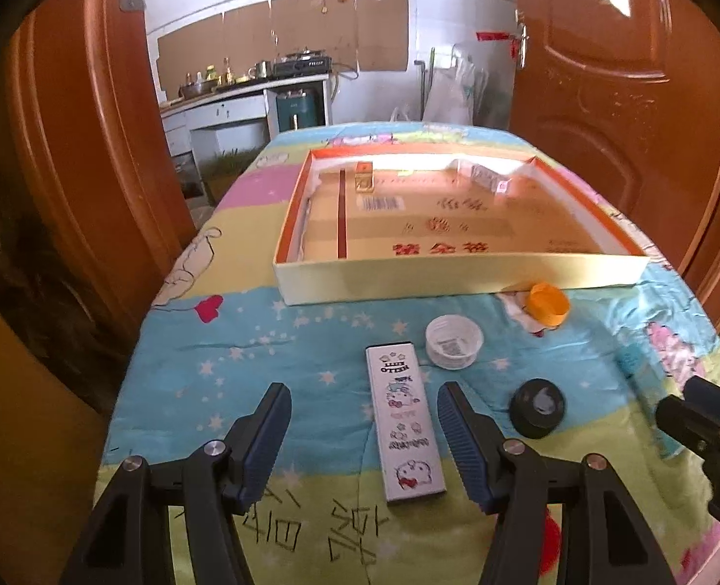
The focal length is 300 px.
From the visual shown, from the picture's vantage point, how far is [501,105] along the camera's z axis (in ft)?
4.071

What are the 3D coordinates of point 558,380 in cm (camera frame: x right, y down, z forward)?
(11.1, 4.8, 13.6)

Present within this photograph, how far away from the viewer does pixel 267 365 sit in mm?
153

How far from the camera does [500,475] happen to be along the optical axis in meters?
0.063

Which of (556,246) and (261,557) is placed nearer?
(261,557)

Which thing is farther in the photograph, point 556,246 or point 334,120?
point 334,120

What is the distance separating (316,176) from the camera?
0.332 meters

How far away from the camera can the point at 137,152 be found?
16.7 cm

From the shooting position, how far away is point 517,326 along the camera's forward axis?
0.165m

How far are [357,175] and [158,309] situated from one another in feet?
0.707

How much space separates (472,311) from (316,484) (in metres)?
0.132

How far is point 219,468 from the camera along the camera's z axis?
0.064m

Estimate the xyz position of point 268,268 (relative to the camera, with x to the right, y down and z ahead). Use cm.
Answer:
(-6.7, -1.8, 21.3)

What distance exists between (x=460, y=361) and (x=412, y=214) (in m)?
0.148

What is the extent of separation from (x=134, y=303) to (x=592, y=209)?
0.431 m

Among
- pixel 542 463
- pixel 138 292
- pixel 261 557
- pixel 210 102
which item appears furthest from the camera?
pixel 210 102

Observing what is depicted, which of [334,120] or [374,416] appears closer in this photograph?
[374,416]

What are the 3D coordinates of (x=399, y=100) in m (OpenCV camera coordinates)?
(0.259, -1.324, 1.741)

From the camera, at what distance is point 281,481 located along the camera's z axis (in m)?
0.108

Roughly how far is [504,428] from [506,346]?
1.96 inches

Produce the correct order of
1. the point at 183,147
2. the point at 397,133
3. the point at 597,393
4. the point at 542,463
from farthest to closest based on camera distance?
the point at 183,147, the point at 397,133, the point at 597,393, the point at 542,463

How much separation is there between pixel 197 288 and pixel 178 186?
0.118 m

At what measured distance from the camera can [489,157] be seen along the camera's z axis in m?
0.332
